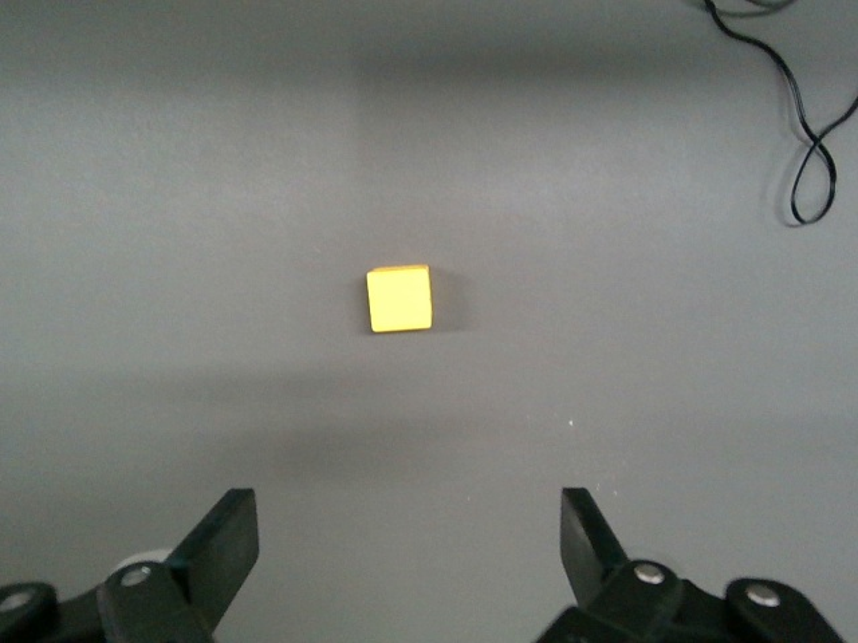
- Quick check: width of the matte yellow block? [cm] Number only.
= 5.2
